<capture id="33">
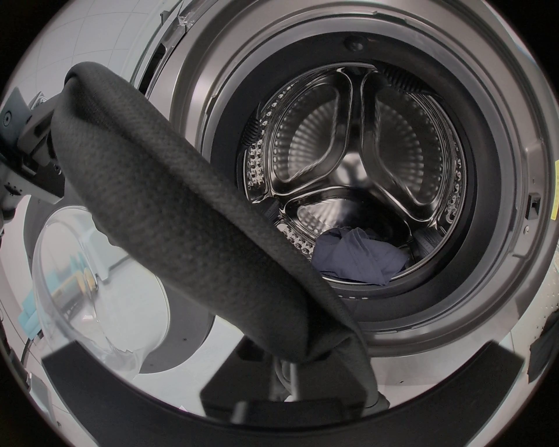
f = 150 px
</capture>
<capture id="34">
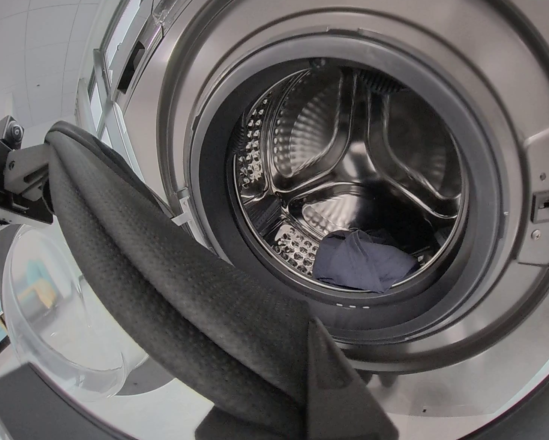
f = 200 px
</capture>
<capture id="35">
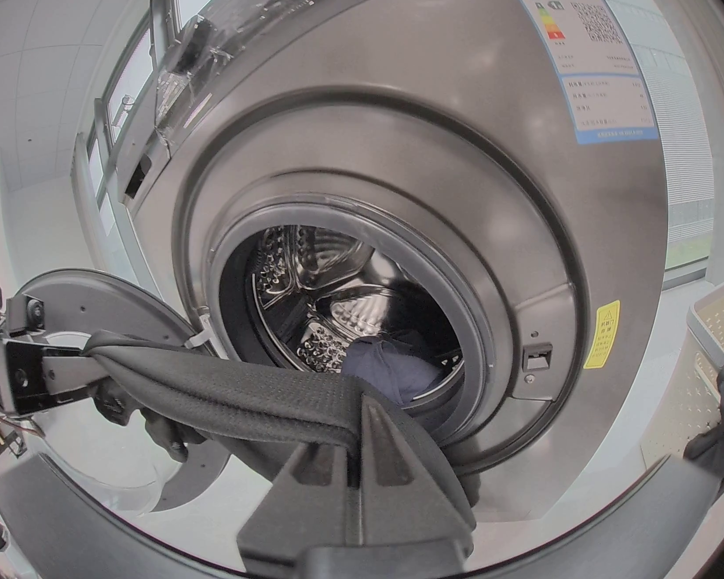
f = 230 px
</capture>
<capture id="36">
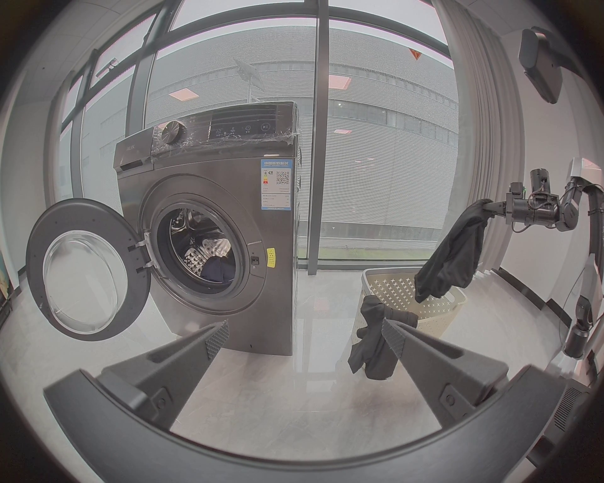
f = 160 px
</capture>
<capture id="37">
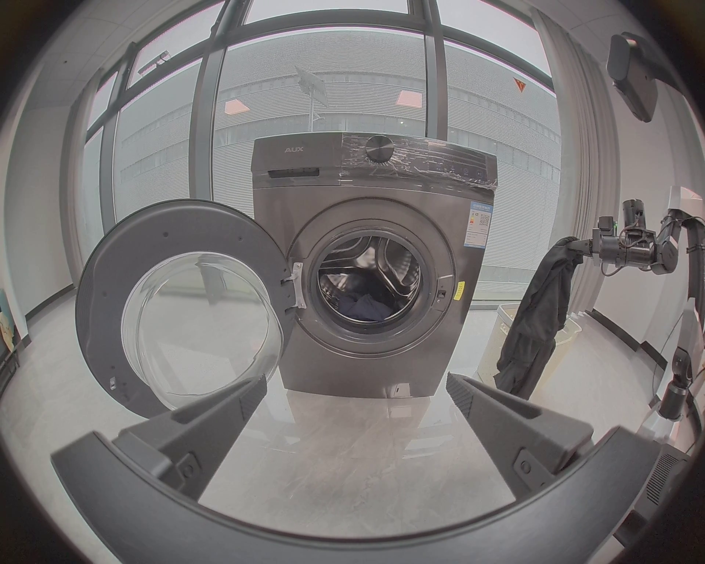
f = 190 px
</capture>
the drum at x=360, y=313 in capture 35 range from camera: 22 inches.
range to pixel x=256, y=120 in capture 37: 35 inches.
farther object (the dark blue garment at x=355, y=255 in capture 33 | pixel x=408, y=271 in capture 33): The dark blue garment at x=355, y=255 in capture 33.
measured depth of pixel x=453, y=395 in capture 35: 10 inches.
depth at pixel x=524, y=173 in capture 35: 4 inches.
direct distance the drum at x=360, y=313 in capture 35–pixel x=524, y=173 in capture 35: 19 inches.
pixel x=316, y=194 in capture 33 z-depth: 17 inches.
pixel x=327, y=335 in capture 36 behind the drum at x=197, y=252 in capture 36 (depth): 6 inches.
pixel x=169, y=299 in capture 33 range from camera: 8 inches.
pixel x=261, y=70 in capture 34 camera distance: 5 inches.
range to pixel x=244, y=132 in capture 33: 7 inches.
